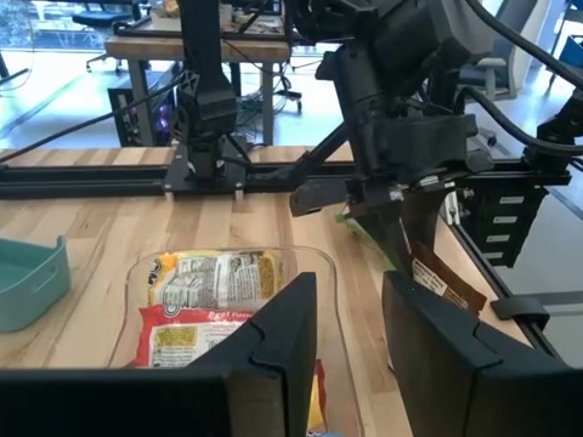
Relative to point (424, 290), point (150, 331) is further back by 22.7 cm.
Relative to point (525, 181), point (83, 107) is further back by 284.1 cm.
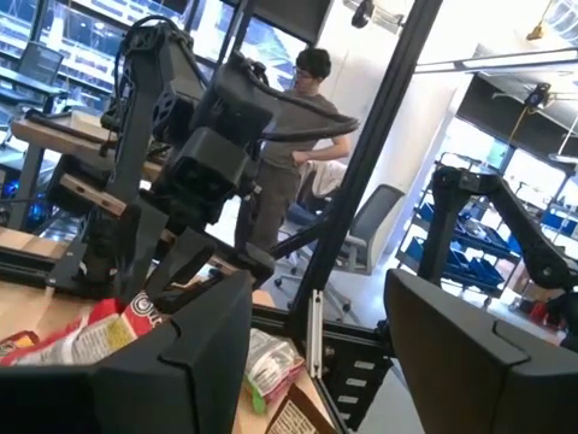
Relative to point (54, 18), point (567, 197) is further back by 119.6 cm.
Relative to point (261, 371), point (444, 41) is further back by 297.2 cm.
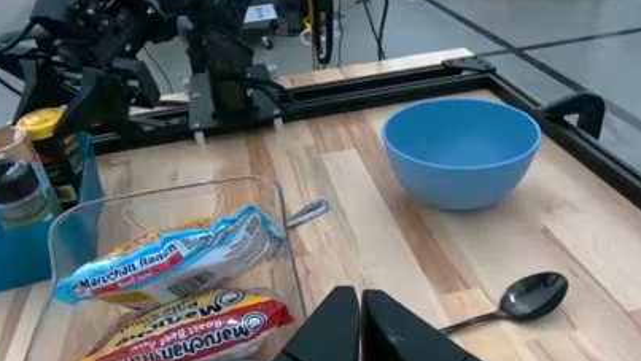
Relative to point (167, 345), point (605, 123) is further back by 221.2 cm.
